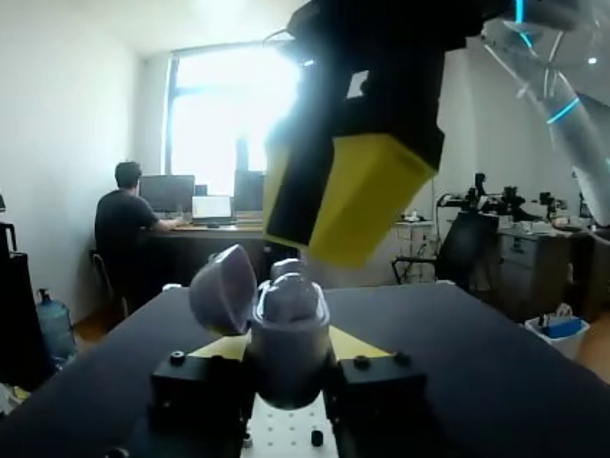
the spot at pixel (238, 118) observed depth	107.9 inches
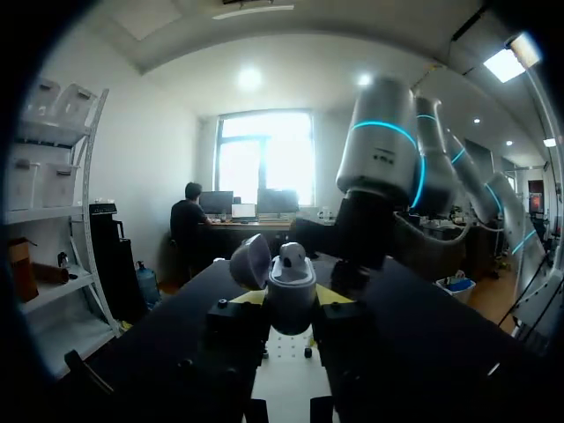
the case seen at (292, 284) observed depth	3.5 inches
